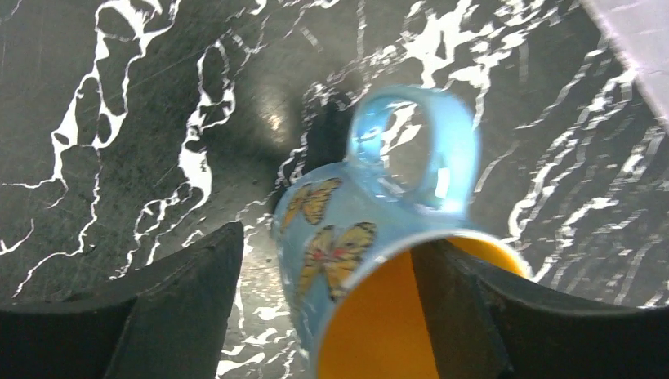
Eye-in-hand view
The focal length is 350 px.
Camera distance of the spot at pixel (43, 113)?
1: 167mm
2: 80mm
1: 167mm
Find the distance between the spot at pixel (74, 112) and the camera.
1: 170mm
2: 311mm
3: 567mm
1: 170mm
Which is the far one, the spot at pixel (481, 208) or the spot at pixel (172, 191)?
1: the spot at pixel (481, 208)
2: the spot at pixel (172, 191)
1: the spot at pixel (481, 208)
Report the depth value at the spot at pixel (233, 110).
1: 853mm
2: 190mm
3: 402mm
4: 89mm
2: 190mm
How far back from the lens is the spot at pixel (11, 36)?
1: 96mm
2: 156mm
2: 156mm
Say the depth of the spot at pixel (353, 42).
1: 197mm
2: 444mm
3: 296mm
1: 197mm
